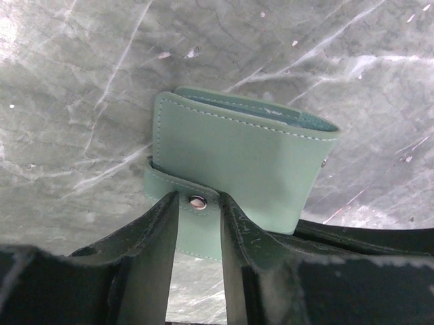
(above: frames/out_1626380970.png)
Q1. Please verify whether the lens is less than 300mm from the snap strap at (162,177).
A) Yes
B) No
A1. A

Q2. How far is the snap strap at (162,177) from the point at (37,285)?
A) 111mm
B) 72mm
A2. A

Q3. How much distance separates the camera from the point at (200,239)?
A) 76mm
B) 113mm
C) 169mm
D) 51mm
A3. C

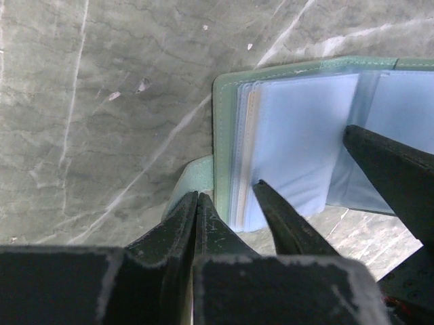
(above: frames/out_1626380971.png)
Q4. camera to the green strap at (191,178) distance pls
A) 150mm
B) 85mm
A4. A

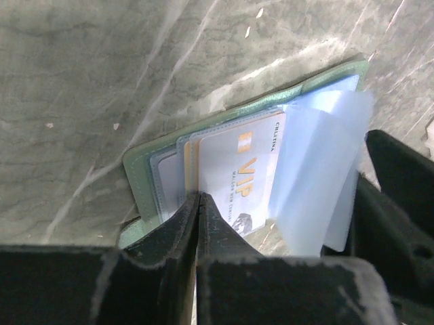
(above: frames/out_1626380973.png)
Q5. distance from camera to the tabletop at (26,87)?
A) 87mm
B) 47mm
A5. A

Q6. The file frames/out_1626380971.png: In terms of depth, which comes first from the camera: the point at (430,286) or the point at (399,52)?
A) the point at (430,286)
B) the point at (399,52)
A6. A

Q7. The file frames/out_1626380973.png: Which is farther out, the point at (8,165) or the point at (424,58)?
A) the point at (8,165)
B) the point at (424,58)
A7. B

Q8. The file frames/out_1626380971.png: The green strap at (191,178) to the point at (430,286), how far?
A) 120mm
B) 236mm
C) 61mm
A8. A

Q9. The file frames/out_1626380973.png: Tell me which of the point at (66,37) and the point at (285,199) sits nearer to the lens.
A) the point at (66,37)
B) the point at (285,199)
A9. A

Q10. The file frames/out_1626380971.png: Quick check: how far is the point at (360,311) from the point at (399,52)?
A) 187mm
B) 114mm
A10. A

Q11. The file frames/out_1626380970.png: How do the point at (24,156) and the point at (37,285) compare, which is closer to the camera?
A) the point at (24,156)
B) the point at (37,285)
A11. B

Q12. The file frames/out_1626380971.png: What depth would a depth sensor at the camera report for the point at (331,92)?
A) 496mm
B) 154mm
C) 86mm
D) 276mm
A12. B

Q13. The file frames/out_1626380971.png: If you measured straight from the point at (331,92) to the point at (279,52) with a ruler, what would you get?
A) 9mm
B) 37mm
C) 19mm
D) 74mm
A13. B

